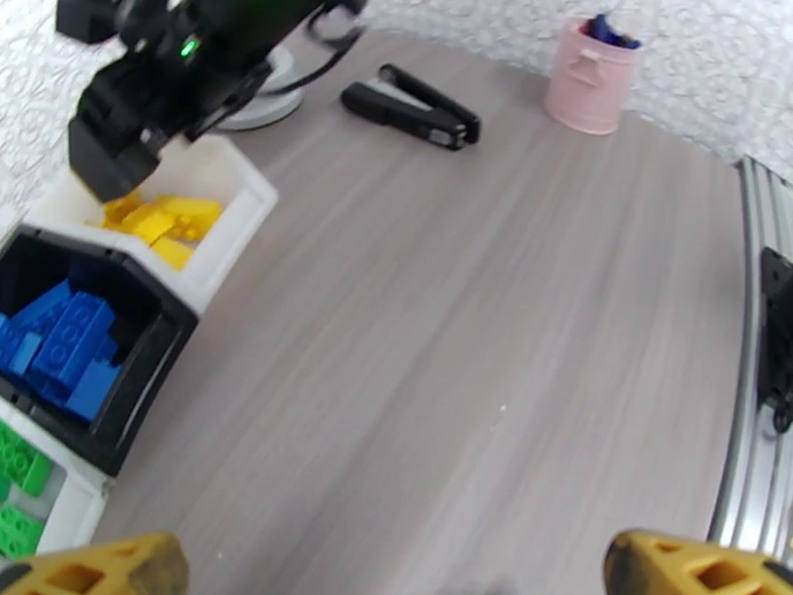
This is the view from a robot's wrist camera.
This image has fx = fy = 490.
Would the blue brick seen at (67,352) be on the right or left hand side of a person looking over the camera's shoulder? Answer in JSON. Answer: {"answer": "left"}
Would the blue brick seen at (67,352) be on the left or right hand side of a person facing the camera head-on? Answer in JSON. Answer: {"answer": "right"}
